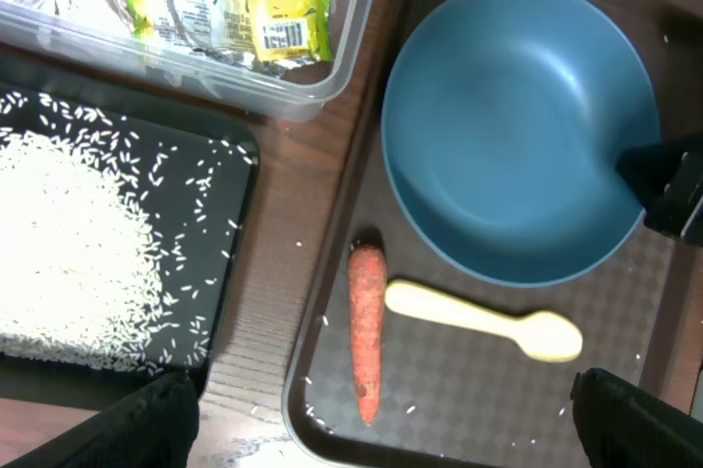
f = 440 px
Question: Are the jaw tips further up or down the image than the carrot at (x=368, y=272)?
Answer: down

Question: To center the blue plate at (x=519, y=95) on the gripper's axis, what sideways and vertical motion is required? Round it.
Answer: 4 in right, 1 in up

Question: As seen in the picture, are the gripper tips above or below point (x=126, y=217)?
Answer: below

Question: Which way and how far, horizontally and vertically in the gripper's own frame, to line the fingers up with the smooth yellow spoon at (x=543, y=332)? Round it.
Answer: 5 in right, 6 in down

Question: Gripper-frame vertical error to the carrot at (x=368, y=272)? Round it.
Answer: 3 in down

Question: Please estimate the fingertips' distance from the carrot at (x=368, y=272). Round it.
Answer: 8 in

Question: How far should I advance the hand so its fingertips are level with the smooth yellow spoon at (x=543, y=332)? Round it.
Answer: 8 in

